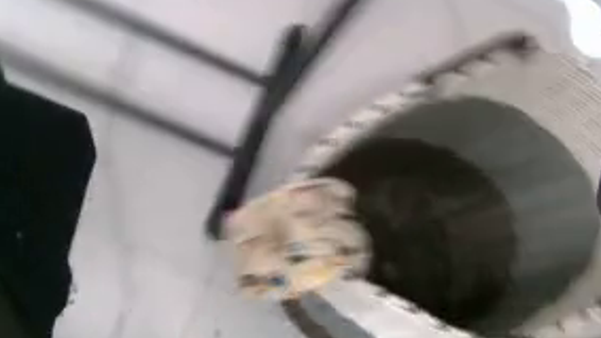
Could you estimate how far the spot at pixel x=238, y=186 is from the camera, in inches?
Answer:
42.3
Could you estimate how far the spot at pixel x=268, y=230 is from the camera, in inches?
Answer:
23.3
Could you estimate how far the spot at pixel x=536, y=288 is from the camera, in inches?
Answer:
37.5
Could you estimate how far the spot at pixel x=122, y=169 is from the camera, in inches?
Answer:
41.2
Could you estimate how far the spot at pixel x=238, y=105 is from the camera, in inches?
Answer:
44.9
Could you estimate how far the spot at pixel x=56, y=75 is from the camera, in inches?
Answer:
41.6
